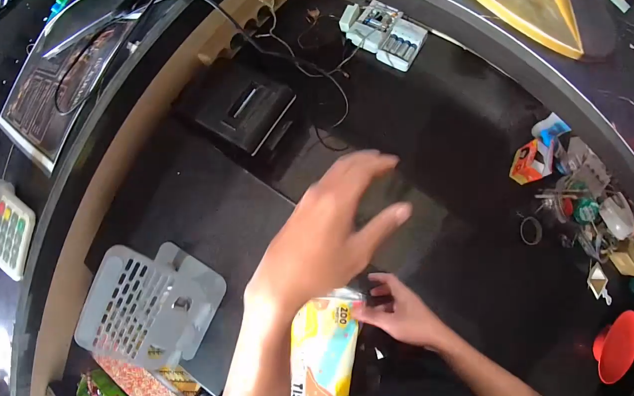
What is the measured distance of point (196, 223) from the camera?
441 mm

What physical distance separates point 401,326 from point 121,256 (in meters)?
0.356

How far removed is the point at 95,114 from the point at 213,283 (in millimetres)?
274

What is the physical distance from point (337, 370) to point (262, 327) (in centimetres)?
22.8

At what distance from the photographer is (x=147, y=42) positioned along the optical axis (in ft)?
0.853

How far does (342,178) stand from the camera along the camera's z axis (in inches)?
9.22

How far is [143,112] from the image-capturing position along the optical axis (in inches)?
19.51

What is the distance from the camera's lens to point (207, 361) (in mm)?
414

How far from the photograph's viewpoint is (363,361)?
17.49 inches

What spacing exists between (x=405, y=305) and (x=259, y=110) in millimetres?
352

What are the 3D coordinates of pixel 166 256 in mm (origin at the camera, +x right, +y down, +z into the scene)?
(-234, 85, 428)

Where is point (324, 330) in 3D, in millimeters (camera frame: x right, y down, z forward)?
(10, 183, 396)

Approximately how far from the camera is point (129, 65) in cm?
25.9

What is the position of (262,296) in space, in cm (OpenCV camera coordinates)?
(-4.1, 7.3, 21.7)

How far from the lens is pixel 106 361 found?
467 millimetres

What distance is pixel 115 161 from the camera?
48.6cm
